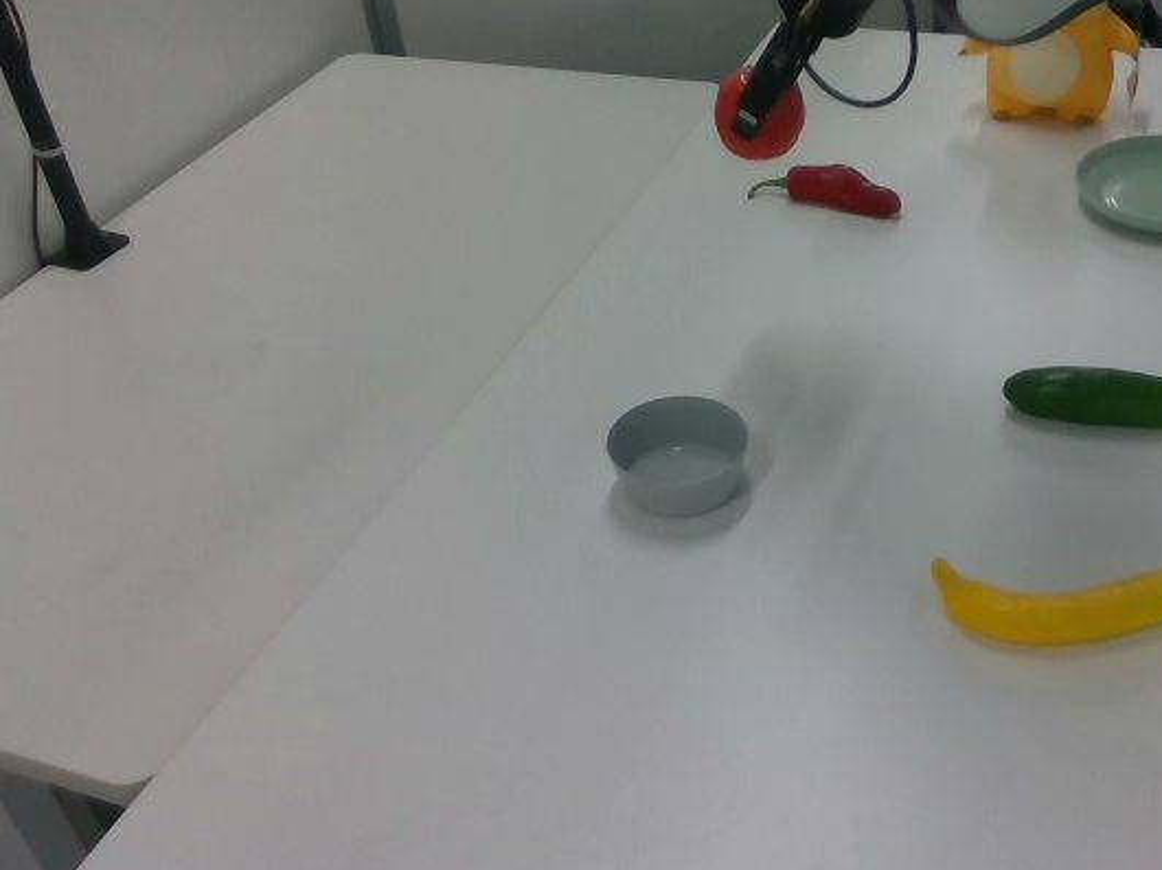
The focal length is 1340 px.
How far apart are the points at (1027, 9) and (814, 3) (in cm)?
19.7
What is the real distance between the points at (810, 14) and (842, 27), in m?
0.030
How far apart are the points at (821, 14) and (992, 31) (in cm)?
17.3
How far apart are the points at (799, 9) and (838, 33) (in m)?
0.038
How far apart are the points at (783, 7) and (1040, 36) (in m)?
0.221
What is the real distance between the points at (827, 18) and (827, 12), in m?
0.007
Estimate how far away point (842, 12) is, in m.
1.031
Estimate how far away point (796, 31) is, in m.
1.051
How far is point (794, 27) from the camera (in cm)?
105.0
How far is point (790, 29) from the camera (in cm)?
105.3
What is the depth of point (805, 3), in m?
1.032
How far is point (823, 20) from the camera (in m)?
1.037
